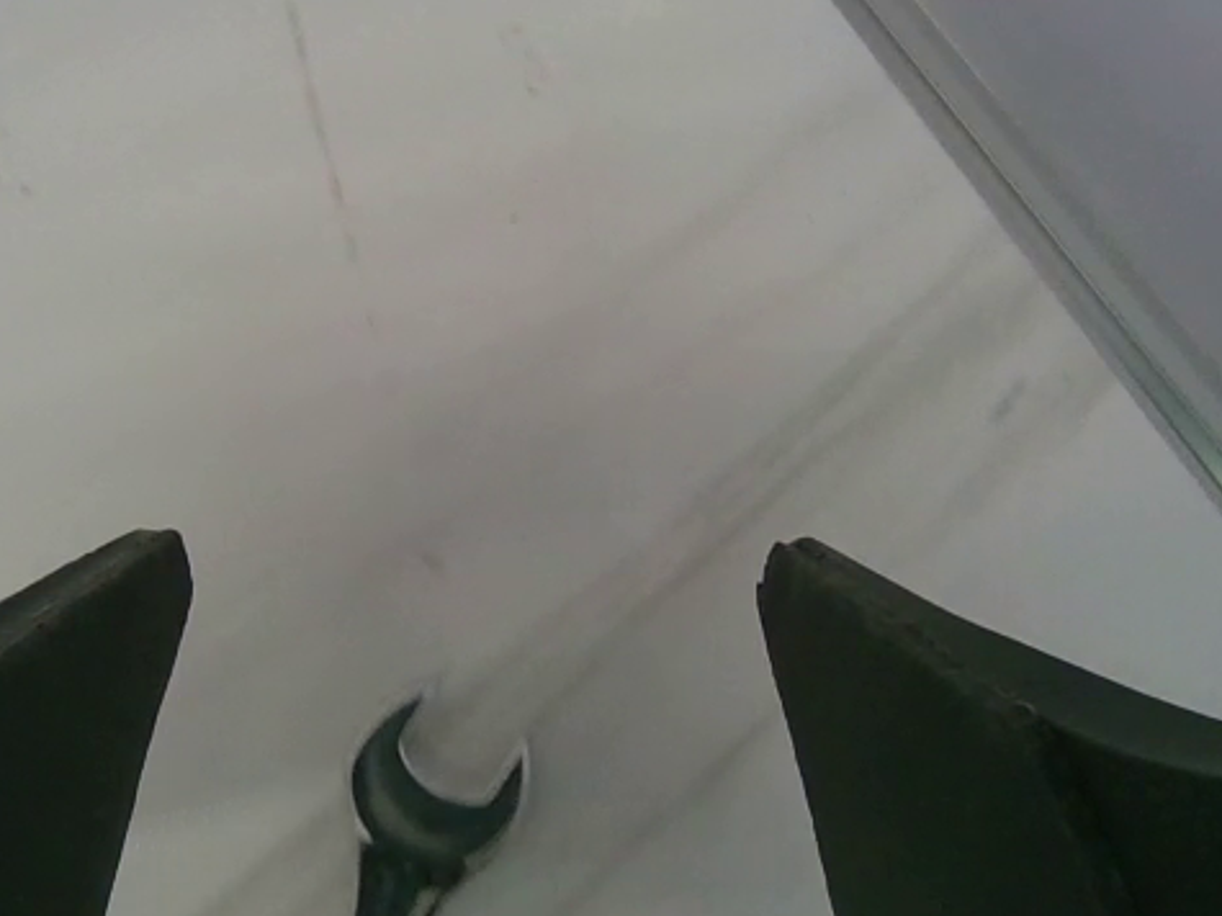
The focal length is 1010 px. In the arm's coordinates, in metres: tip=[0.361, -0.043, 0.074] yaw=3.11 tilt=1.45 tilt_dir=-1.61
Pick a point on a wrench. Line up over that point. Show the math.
Wrench: pixel (425, 840)
Spot straight below the gripper: (452, 689)
Gap right in the image ~ -0.004 m
Gap up in the image ~ -0.028 m
Image right, in the arm's axes = (cos(yaw), sin(yaw)) = (cos(3.11), sin(3.11)) = (-1.000, 0.032)
Image up, in the arm's axes = (-sin(yaw), cos(yaw)) = (-0.032, -1.000)
Move = gap right * image right + gap up * image up = -0.004 * (-1.000, 0.032) + (-0.028) * (-0.032, -1.000) = (0.005, 0.028) m
New position = tip + move = (0.361, -0.043) + (0.005, 0.028) = (0.366, -0.015) m
Length of the move = sqrt(0.005**2 + 0.028**2) = 0.028 m
Lined up already (within 0.02 m)? 0.028 >= 0.02, so no
